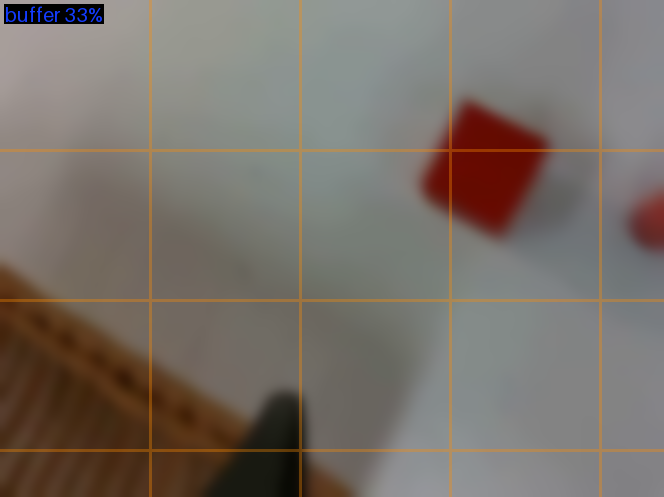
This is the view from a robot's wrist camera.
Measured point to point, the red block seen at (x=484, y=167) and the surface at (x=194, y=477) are 9.1 inches apart.
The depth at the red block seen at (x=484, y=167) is 12.6 inches.
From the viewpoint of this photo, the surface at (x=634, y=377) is 13.2 inches away.
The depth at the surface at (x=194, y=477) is 14.0 inches.
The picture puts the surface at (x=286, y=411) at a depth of 4.2 inches.
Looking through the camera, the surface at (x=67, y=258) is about 16.1 inches away.
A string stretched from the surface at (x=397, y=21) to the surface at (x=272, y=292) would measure 7.2 inches.
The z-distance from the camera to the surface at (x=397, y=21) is 15.2 inches.
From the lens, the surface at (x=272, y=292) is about 15.0 inches away.
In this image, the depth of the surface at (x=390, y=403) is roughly 14.2 inches.
